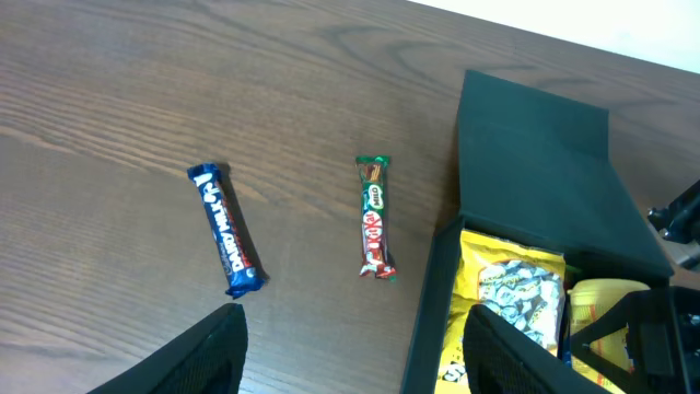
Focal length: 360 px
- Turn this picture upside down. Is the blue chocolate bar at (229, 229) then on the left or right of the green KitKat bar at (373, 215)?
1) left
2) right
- 2
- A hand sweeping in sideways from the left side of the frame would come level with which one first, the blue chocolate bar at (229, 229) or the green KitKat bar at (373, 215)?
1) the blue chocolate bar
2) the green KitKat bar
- 1
